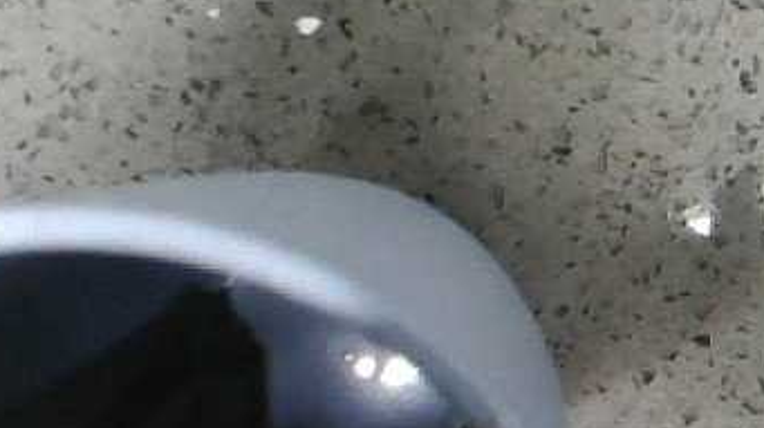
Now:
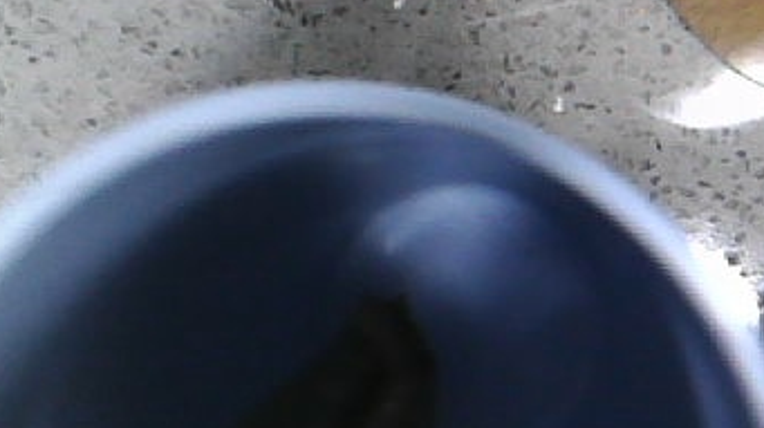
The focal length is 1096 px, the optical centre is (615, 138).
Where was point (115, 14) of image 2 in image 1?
out of view
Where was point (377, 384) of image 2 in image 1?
on the gripper
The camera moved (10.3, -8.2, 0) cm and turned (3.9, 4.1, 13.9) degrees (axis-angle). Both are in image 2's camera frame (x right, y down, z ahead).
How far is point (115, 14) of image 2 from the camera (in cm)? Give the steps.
Match in image 1: out of view, so can't triangulate
Estimated depth ≈ 19.3 cm
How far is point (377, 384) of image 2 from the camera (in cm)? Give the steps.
Match in image 1: it moves with the camera, so can't triangulate
Estimated depth ≈ 10.4 cm
